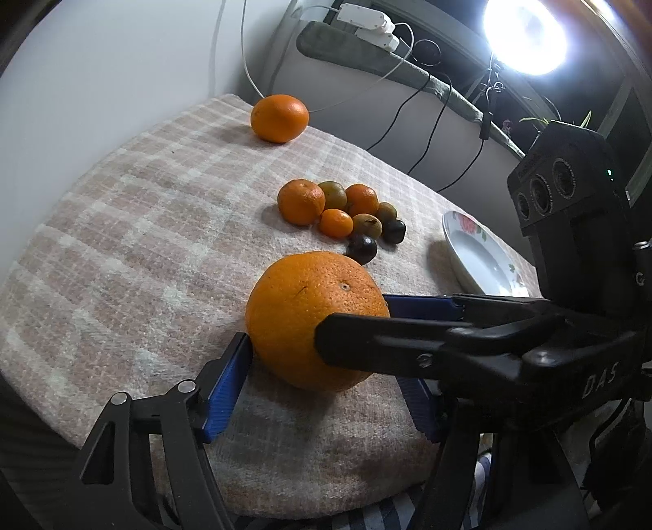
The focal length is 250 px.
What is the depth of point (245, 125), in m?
0.287
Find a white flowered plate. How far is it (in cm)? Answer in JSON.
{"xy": [483, 269], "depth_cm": 29.9}
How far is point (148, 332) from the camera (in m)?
0.105
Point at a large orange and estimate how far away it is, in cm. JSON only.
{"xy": [302, 288], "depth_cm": 10.0}
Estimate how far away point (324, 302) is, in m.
0.097
